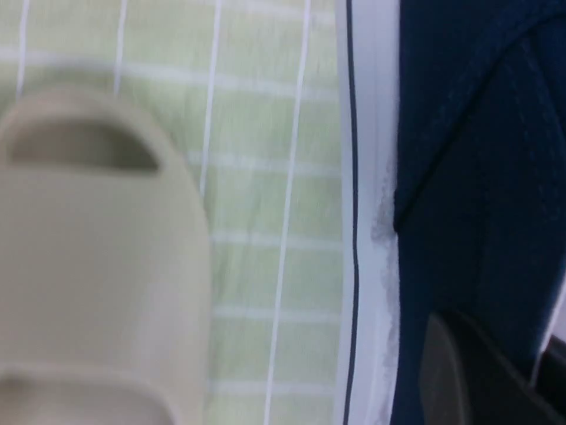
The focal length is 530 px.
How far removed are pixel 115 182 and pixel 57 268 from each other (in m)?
0.045

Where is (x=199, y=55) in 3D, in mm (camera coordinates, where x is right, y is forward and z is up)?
(-44, 283, 83)

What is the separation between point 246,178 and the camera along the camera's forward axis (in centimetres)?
29.0

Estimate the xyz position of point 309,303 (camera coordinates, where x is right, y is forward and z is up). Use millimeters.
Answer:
(15, 298, -51)

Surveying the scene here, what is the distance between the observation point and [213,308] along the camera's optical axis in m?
0.288

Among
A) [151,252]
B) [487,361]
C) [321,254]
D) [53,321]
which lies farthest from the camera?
[321,254]

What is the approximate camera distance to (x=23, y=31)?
0.268 m

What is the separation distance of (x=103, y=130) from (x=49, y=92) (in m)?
0.033

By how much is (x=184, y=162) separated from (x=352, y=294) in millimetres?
119

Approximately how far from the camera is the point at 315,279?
0.299 meters

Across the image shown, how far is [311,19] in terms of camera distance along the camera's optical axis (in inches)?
11.56

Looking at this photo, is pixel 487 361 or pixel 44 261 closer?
pixel 487 361

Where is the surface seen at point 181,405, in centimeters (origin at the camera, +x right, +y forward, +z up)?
(-4.5, 23.6, -8.6)

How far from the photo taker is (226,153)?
11.31 inches

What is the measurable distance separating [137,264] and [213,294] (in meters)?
0.071

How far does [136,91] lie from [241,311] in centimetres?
13.0

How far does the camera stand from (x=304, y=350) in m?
0.299

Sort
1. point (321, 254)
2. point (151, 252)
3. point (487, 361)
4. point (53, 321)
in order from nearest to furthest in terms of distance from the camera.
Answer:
point (487, 361) < point (53, 321) < point (151, 252) < point (321, 254)

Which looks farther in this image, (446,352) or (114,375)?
(114,375)

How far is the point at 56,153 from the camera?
24.5 cm

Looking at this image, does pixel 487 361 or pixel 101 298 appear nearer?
pixel 487 361

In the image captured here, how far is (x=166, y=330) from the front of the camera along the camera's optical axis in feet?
0.750

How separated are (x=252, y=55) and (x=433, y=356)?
21.5cm
